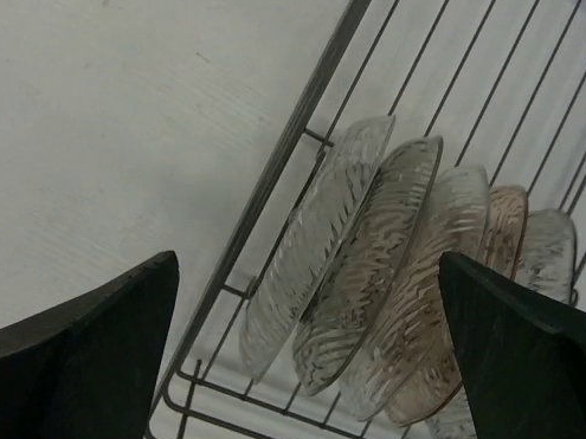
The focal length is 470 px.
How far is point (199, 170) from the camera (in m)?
0.29
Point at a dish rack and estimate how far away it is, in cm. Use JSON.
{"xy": [559, 83], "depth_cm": 34.7}
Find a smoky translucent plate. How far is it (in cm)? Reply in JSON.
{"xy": [324, 214], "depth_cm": 20.1}
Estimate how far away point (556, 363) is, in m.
0.08
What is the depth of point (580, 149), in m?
0.36
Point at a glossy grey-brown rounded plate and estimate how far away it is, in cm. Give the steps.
Position in the image: (333, 327)
Opposite edges: (340, 248), (394, 276)
Size in the image = √((394 - 340)² + (276 - 248)²) = 61 px
Physical size ≈ 2.6 cm
Distance = focal length · physical size / size in the image = 470 · 2.6 / 61 = 20.0 cm
